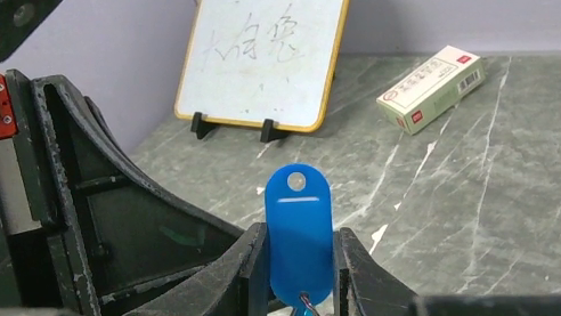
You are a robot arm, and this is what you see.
Rotate the picture 90 degrees clockwise: which edge, top or bottom, is the box at (435, 87) now closer to? Return JSON.
Answer: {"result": "bottom"}
To retreat from the box at (435, 87), should a gripper at the image's centre head right or left in the picture? Return JSON.
Answer: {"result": "left"}
